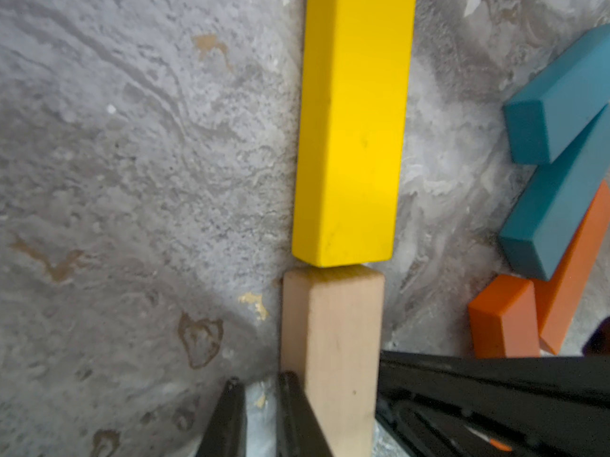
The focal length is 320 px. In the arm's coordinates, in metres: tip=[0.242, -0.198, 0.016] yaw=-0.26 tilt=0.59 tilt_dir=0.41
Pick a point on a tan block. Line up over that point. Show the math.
Tan block: at (332, 350)
Spot straight below the gripper: (257, 380)
Error right in the picture ≈ 0.015 m
Error up in the picture ≈ 0.013 m
Picture right, in the arm's axes = (cos(yaw), sin(yaw)) = (cos(-0.26), sin(-0.26)) = (0.966, -0.257)
Picture up, in the arm's axes = (-sin(yaw), cos(yaw)) = (0.257, 0.966)
Move = error right × picture right + error up × picture up = 0.015 × (0.966, -0.257) + 0.013 × (0.257, 0.966) = (0.018, 0.009) m
Goal = tip + move = (0.242, -0.198) + (0.018, 0.009) = (0.260, -0.189) m
Distance to move = √(0.018² + 0.009²) = 0.02012 m
Already lined up (within 0.02 m)? 0.02012 ≥ 0.02, so no
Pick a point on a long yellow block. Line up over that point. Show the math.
Long yellow block: at (356, 89)
Spot straight below the gripper: (257, 380)
Error right in the picture ≈ 0.021 m
Error up in the picture ≈ 0.080 m
Picture right, in the arm's axes = (cos(yaw), sin(yaw)) = (cos(-0.26), sin(-0.26)) = (0.966, -0.257)
Picture up, in the arm's axes = (-sin(yaw), cos(yaw)) = (0.257, 0.966)
Move = error right × picture right + error up × picture up = 0.021 × (0.966, -0.257) + 0.080 × (0.257, 0.966) = (0.041, 0.072) m
Goal = tip + move = (0.242, -0.198) + (0.041, 0.072) = (0.283, -0.126) m
Distance to move = √(0.041² + 0.072²) = 0.083 m
Already lined up (within 0.02 m)? 0.083 ≥ 0.02, so no
